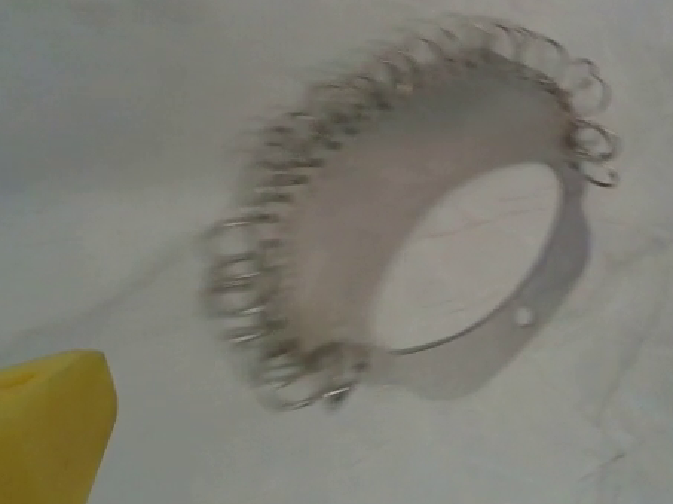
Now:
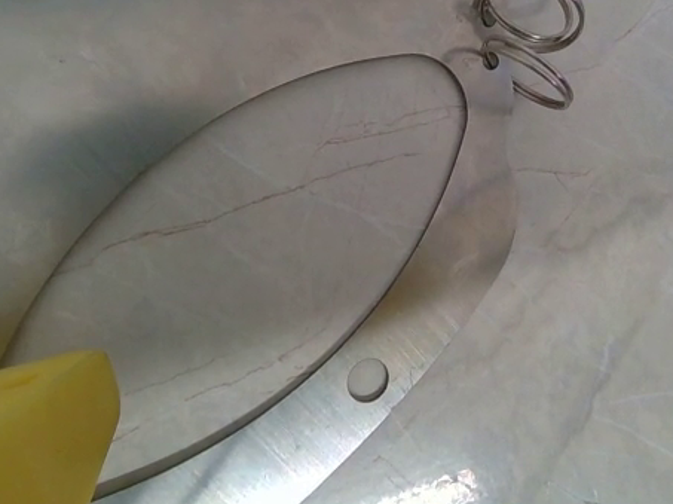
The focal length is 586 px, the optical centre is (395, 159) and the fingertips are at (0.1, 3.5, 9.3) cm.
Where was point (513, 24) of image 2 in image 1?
[584, 147]
